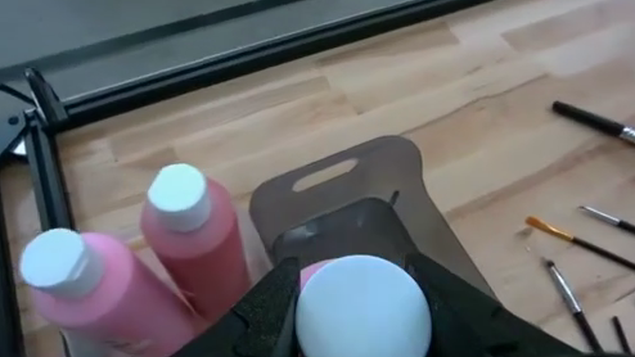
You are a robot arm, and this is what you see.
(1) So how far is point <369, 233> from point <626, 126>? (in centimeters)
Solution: About 30.2 centimeters apart.
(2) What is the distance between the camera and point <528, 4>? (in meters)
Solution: Estimated at 0.548 meters.
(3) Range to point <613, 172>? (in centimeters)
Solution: Estimated at 42.2 centimeters.
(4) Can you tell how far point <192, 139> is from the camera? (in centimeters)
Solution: It's about 41.2 centimeters away.
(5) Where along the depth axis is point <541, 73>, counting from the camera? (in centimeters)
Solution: Close to 48.6 centimeters.
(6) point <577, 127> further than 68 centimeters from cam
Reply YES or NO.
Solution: NO
